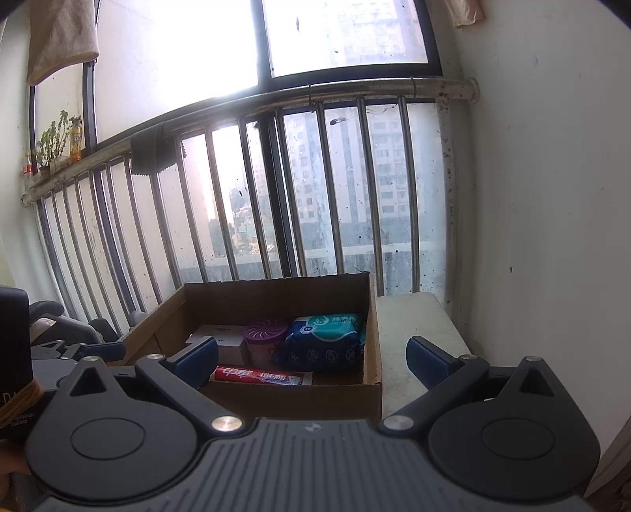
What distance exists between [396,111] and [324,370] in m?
0.76

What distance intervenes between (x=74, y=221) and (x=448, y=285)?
5.219 feet

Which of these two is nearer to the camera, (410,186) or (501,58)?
(501,58)

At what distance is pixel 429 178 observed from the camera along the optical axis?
825mm

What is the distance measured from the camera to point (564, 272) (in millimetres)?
419

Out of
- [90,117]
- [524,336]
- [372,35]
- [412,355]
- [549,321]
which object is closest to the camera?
[412,355]

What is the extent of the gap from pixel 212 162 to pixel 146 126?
0.36 m

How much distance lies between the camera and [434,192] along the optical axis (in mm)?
838

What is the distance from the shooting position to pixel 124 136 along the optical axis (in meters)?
0.90

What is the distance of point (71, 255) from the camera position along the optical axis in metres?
1.08

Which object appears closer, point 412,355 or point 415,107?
point 412,355

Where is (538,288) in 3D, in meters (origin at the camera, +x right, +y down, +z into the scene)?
(0.508, 0.042, 0.522)

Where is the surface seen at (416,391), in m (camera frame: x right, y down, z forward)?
(0.125, 0.149, 0.323)

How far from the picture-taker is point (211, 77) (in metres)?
0.82

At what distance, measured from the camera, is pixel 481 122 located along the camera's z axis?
65.6cm

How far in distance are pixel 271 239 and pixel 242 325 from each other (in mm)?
552

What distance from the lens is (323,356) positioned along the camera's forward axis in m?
0.37

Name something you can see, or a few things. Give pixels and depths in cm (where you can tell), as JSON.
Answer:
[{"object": "open cardboard box", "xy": [373, 347]}, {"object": "white carton", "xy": [221, 335]}, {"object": "blue-green wipes pack", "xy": [327, 343], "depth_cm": 36.2}, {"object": "purple-lidded air freshener tub", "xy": [265, 343], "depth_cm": 38.3}, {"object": "red toothpaste tube", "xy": [262, 376], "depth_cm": 35.2}, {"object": "white wall", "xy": [544, 197], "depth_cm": 45.8}]
